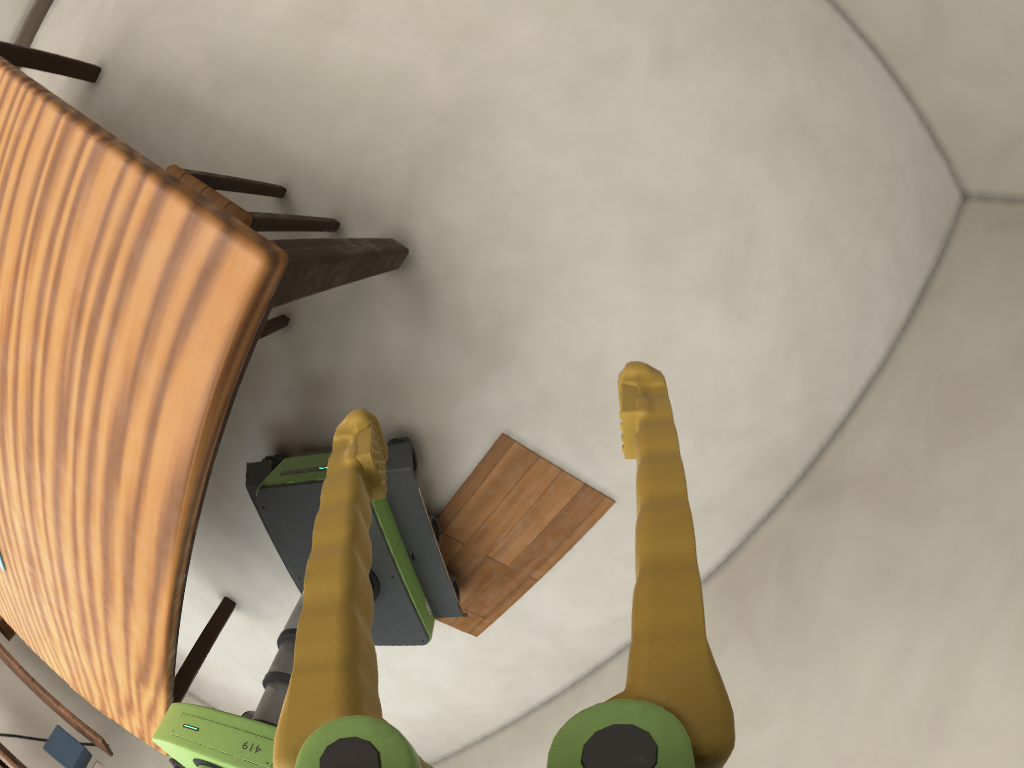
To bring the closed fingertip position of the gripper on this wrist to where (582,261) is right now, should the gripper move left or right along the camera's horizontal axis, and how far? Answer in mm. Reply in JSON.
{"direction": "right", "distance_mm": 172}

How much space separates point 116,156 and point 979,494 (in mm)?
1604

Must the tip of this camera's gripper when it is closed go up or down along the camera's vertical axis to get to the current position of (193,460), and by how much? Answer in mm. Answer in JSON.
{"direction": "down", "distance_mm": 56}

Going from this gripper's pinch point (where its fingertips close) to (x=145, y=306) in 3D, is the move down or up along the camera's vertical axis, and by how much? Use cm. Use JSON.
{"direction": "up", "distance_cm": 7.5}

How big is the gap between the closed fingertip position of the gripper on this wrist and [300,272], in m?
0.358

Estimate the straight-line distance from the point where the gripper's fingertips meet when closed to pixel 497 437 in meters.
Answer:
0.950

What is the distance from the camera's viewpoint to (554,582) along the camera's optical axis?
1.291 metres

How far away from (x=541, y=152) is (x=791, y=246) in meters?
0.718

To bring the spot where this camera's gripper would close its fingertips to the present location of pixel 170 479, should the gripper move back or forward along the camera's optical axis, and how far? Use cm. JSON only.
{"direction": "forward", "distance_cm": 13.5}

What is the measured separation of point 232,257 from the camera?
0.250 metres

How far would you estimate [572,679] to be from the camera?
149.8cm

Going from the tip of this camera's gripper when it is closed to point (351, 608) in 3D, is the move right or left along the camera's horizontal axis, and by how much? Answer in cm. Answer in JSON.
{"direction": "left", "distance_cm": 2.7}

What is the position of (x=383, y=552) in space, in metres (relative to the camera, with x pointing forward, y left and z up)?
(0.939, 0.308, -0.403)

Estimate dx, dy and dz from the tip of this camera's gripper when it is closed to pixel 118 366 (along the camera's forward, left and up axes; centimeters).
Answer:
(9.8, 35.1, 2.8)

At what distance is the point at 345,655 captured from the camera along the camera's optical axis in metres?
0.060

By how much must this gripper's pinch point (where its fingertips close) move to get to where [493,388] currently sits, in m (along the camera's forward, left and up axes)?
(0.897, 0.041, 0.000)

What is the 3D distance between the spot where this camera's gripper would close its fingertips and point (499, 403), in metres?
0.911

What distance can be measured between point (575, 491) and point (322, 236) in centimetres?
95.0

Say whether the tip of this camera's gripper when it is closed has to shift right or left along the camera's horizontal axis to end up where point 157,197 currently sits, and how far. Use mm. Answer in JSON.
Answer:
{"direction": "left", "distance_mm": 270}

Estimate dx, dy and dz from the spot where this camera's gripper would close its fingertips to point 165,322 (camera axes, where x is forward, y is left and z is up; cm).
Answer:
(8.9, 27.2, 6.1)
